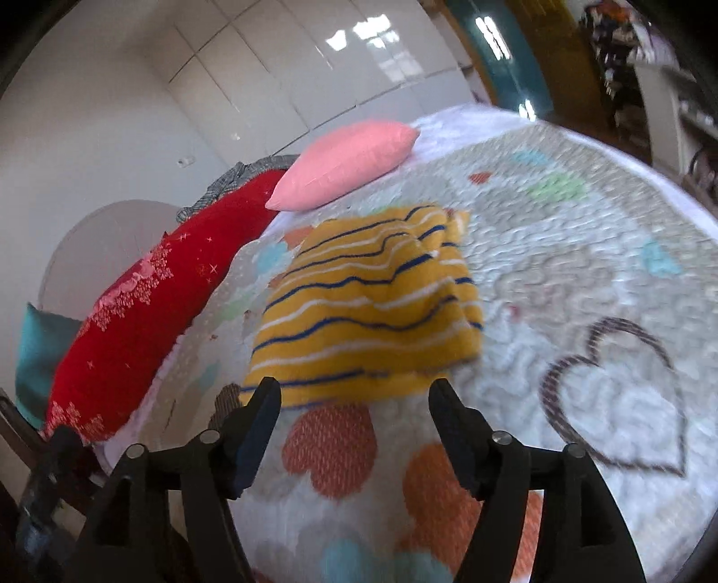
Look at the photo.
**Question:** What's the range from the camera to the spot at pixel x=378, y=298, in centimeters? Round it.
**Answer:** 19

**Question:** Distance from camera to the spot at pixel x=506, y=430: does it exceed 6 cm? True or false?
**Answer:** True.

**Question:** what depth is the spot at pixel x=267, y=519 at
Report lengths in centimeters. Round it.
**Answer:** 16

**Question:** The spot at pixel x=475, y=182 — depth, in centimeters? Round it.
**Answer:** 36

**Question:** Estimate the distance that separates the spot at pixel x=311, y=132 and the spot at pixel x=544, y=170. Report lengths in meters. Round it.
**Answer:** 2.02

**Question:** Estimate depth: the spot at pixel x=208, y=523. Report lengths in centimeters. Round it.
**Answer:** 4

